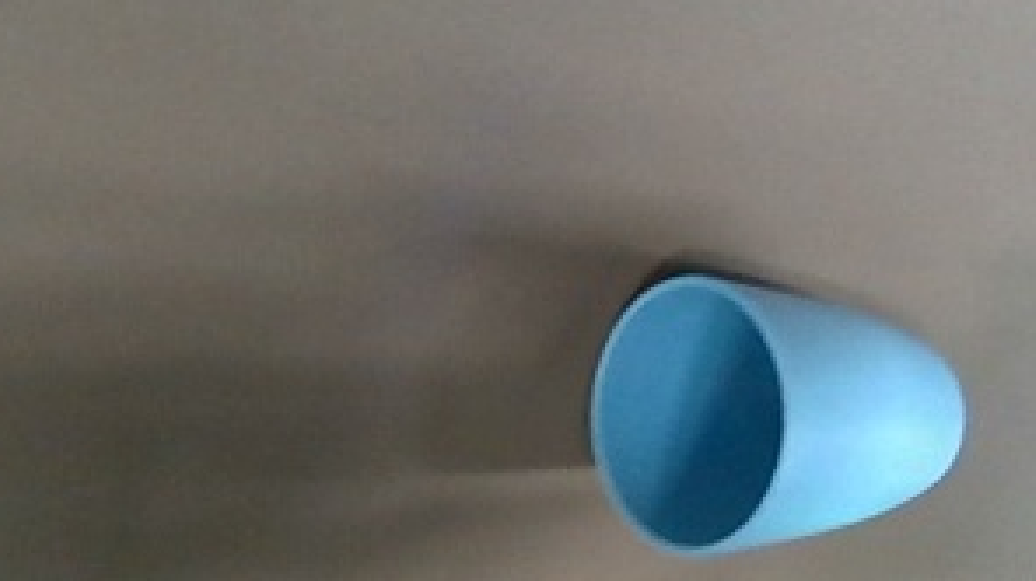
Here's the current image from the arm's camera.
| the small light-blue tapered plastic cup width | 0.073 m |
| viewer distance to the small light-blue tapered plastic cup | 0.409 m |
